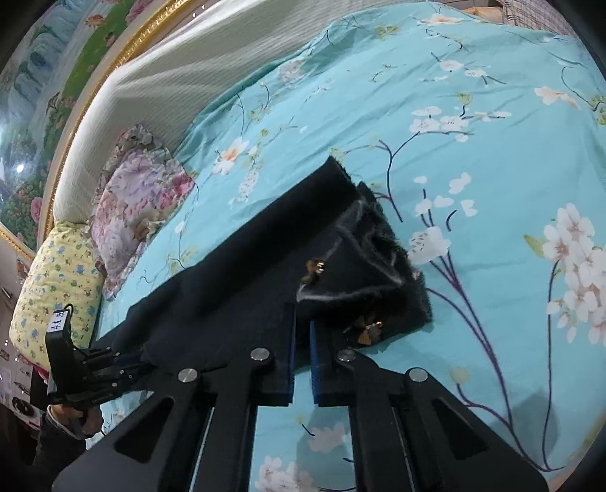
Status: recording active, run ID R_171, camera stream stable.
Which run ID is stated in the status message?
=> R_171
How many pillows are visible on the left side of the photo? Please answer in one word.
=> Two
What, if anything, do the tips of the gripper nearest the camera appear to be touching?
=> The black fabric item
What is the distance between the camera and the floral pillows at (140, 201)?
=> Around 45.4 centimeters.
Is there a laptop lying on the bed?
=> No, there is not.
